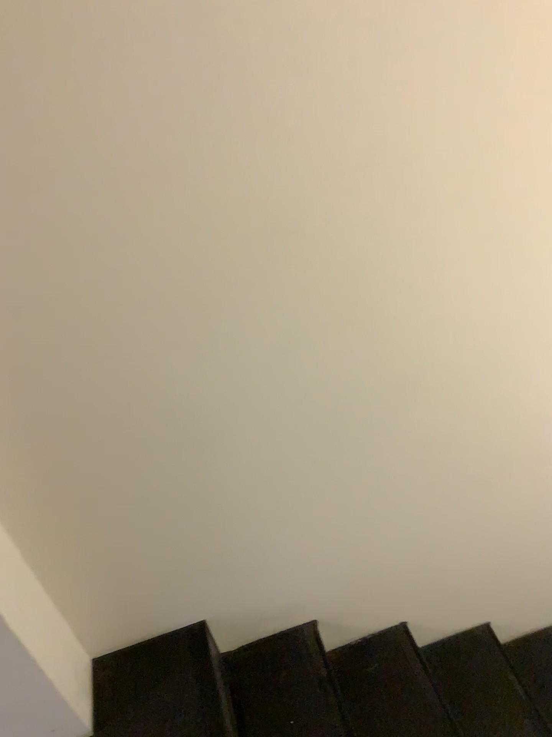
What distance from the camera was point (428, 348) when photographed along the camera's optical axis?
50.5 inches

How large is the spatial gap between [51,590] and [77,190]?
2.96 feet

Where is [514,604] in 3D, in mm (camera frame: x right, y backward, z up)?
(763, -1969, -763)

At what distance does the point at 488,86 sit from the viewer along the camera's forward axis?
40.0 inches

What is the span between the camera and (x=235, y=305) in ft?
3.63

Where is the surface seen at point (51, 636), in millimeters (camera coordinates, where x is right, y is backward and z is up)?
(-479, -1304, -573)

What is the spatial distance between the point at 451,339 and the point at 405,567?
73cm

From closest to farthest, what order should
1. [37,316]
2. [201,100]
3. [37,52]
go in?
1. [37,52]
2. [201,100]
3. [37,316]

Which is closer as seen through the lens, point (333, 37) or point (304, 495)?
point (333, 37)

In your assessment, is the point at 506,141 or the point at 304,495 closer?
the point at 506,141

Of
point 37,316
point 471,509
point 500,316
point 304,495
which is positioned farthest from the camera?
point 471,509

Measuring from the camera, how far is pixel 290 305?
1138 mm

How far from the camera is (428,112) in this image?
1010 millimetres

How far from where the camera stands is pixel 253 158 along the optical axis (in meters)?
0.97

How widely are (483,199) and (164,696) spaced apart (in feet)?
4.18

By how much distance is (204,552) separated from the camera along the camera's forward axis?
1433mm

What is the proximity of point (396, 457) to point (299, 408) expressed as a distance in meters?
0.31

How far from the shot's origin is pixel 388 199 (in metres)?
1.07

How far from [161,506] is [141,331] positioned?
433 mm

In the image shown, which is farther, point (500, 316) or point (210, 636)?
point (210, 636)

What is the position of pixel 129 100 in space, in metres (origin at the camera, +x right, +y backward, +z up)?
(-0.21, -0.88, 0.38)

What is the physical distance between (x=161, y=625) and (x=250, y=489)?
1.53ft

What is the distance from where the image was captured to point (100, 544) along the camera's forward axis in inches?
52.2
